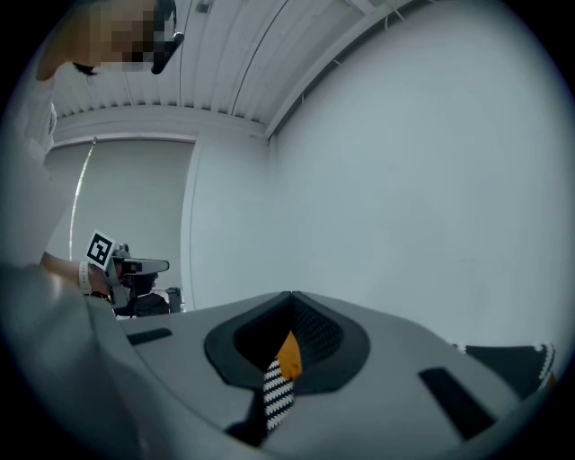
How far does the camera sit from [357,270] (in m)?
0.744

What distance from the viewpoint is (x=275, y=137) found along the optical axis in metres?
1.828

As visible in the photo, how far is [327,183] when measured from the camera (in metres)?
0.979

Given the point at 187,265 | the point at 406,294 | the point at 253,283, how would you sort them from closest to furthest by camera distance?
the point at 406,294 → the point at 187,265 → the point at 253,283

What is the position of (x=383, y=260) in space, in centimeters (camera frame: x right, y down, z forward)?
(47.4, 16.9, 61.9)

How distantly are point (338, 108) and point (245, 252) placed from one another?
1675 millimetres

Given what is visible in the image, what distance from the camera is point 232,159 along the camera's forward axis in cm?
157.4

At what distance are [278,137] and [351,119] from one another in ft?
4.244

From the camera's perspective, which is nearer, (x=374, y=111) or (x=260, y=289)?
(x=374, y=111)

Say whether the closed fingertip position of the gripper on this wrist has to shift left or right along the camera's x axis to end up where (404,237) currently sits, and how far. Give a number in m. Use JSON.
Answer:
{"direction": "right", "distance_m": 0.542}

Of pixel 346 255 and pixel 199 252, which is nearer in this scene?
pixel 346 255

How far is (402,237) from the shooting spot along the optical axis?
0.543 meters

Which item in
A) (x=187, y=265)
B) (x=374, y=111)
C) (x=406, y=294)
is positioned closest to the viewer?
(x=406, y=294)

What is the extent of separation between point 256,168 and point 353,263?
1.642 meters

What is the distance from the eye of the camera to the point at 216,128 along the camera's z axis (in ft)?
4.928

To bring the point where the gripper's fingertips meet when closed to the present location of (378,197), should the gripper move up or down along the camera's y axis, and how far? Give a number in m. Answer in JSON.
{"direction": "up", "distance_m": 0.219}

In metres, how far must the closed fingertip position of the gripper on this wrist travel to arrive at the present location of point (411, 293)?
0.714

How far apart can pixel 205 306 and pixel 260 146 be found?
85.86 inches

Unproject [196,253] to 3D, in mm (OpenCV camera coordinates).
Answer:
(-988, 271, 1229)

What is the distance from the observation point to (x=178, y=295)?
1116 mm

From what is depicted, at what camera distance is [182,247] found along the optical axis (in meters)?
1.162

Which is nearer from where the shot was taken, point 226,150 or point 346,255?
point 346,255

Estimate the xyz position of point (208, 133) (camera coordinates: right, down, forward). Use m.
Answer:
(-1.110, -1.265, 1.442)

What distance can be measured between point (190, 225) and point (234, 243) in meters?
0.504

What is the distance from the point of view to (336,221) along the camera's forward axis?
900 millimetres

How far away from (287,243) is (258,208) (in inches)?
23.24

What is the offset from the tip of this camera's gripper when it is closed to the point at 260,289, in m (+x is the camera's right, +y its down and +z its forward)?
(-0.363, 0.674, 1.382)
